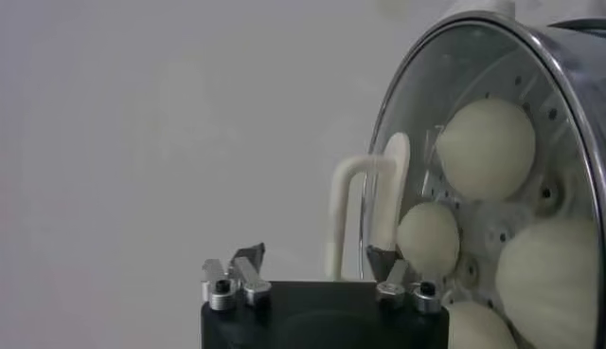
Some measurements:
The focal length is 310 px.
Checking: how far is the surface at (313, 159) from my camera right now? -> Approximately 546 mm.
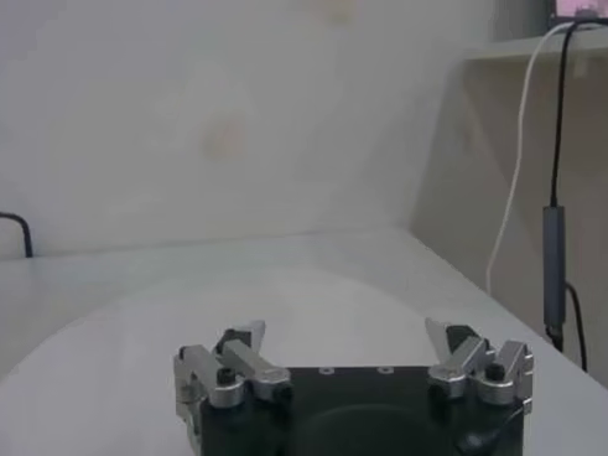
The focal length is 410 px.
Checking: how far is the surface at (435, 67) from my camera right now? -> Approximately 565 mm.
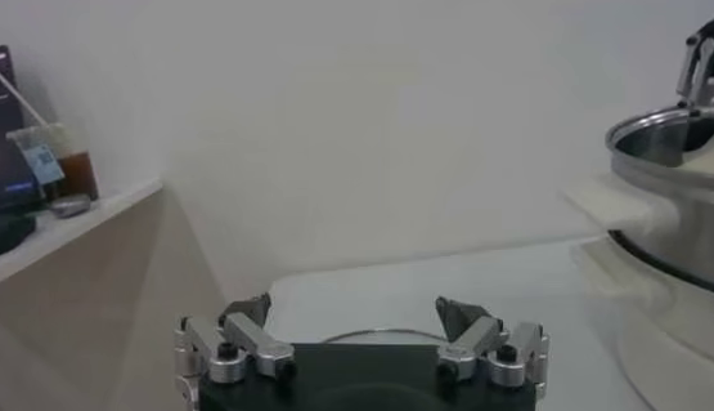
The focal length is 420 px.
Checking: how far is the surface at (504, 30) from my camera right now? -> Approximately 566 mm.
